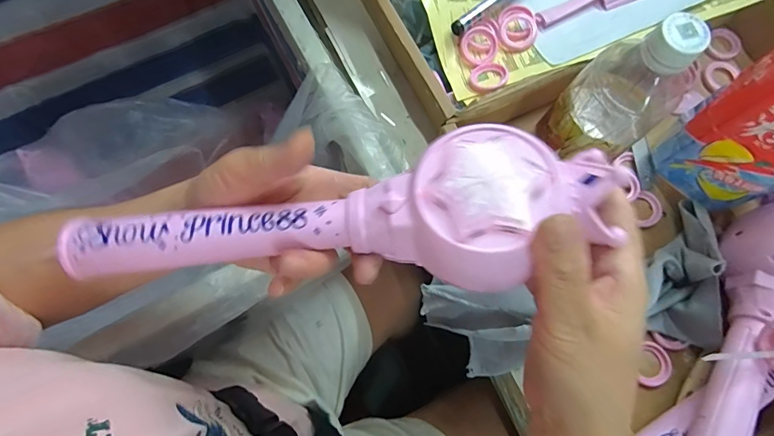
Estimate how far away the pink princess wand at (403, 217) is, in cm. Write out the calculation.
Endpoints: (62, 228), (624, 232)
True span ≈ 30.6 cm
Span in pixels = √((624 - 62)² + (232 - 228)²) = 562 px
Focal length ≈ 420 px
Depth = focal length × true span / span in pixels = 420 × 30.6 / 562 = 22.9 cm
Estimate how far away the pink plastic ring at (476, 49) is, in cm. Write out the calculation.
Endpoints: (478, 26), (478, 65)
True span ≈ 4.0 cm
Span in pixels = 65 - 26 = 39 px
Depth = focal length × true span / span in pixels = 420 × 4.0 / 39 = 43.1 cm
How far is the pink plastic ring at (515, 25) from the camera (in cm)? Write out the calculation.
Endpoints: (517, 4), (517, 52)
True span ≈ 4.9 cm
Span in pixels = 52 - 4 = 48 px
Depth = focal length × true span / span in pixels = 420 × 4.9 / 48 = 42.9 cm
